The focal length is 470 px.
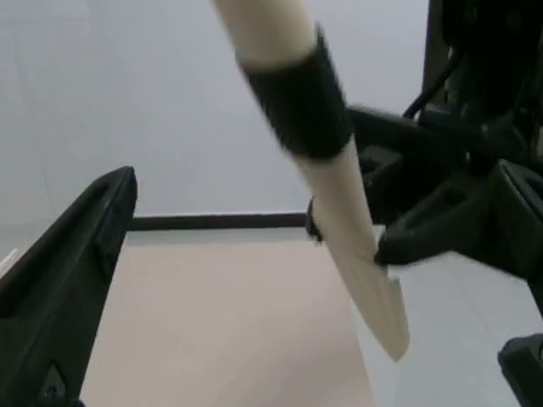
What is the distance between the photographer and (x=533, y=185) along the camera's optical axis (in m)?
0.111

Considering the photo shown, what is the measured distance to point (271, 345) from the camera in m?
0.618

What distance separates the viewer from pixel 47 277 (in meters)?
0.087

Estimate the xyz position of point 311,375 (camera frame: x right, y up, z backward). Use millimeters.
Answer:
(48, -212, -561)

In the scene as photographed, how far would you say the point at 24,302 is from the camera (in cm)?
8.2

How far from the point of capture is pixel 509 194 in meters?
0.114

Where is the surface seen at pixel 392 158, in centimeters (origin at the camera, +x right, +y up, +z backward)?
(6.0, 2.3, -22.9)

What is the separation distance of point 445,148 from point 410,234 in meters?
0.068

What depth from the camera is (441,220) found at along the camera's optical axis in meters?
0.184

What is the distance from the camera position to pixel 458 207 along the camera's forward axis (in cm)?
18.7

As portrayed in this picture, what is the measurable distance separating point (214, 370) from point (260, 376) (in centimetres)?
5.9

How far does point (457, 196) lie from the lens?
19.5 cm

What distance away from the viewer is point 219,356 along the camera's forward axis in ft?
1.966

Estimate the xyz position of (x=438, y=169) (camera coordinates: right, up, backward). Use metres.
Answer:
(0.083, 0.017, -0.227)
